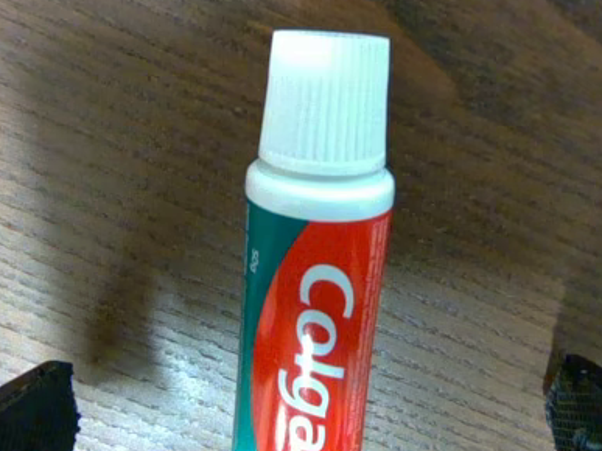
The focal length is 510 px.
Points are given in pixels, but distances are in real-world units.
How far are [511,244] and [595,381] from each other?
2.5 cm

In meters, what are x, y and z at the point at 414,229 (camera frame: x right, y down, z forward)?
(0.020, 0.001, 0.089)

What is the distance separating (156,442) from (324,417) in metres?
0.047

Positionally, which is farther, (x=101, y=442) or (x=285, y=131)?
(x=101, y=442)

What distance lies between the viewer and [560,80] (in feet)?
0.261

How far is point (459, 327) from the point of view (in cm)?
9.6

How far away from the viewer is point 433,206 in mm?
88

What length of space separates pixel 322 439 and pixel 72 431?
0.163ft

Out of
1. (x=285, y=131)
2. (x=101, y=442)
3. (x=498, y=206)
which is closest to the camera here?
(x=285, y=131)

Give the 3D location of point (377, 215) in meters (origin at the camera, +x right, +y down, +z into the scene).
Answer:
(0.010, -0.001, 0.069)

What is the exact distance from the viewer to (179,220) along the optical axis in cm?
9.0

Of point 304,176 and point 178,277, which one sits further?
point 178,277

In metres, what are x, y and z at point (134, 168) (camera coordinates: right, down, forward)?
(-0.029, -0.010, 0.087)

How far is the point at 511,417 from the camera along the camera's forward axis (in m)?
0.102

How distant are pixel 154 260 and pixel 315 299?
0.037m

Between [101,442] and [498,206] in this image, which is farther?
[101,442]

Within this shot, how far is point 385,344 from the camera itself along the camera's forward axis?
97 millimetres

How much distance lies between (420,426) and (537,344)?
29 millimetres

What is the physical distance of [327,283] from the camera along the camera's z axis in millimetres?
70

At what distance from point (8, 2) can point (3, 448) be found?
2.71 inches

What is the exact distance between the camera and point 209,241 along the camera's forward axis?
0.300ft

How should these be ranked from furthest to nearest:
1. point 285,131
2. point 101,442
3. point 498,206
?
1. point 101,442
2. point 498,206
3. point 285,131

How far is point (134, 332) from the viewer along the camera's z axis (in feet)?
0.325
